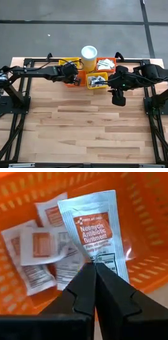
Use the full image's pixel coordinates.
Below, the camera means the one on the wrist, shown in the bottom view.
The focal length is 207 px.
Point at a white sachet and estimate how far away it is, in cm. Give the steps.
Pixel: (91, 228)
Edges: (73, 242), (120, 235)
Size in the image = √((120 − 73)² + (242 − 235)²) = 48 px
Physical size ≈ 2.6 cm
Depth = focal length × physical size ÷ size in the image = 207 × 2.6 ÷ 48 = 11.2 cm
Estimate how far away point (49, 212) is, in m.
0.187
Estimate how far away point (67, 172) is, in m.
0.165
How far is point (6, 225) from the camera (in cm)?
18.2
